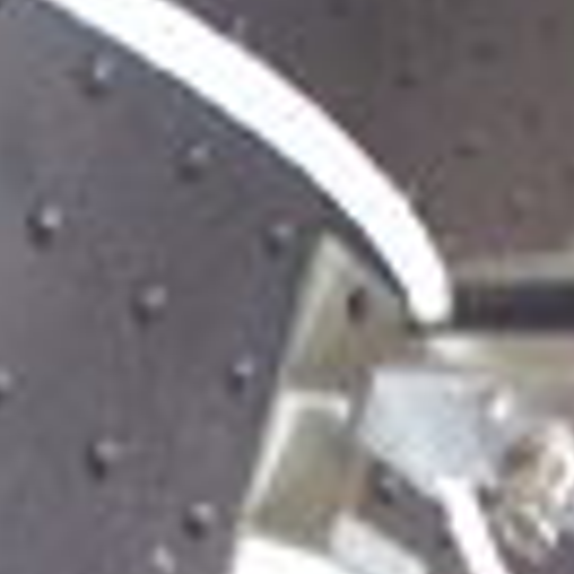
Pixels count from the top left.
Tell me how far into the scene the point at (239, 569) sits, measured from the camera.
Measured from the camera, the point at (239, 569) is 17.9 centimeters away.
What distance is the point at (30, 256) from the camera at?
From the viewpoint of this photo, the point at (30, 256) is 15.4 centimeters away.
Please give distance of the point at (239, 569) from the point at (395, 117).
Straight-line distance, the point at (239, 569) to the point at (395, 117): 8.9 centimeters.
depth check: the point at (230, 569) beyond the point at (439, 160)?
no
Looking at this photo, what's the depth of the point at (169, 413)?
From where the picture was taken, the point at (169, 413) is about 17.1 centimeters away.
